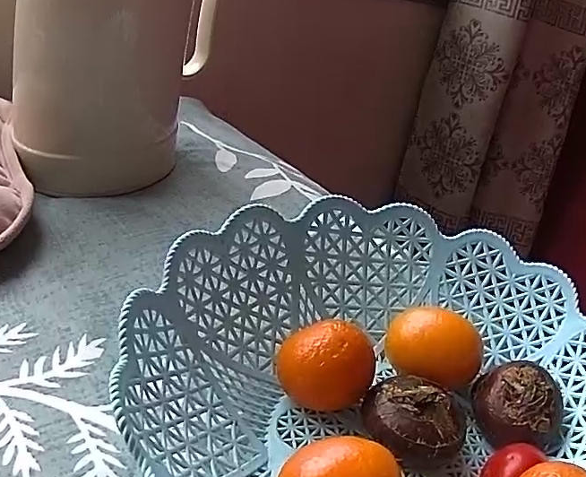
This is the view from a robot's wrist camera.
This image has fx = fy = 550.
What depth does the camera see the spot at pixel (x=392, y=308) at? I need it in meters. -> 0.271
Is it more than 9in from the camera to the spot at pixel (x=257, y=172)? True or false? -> True
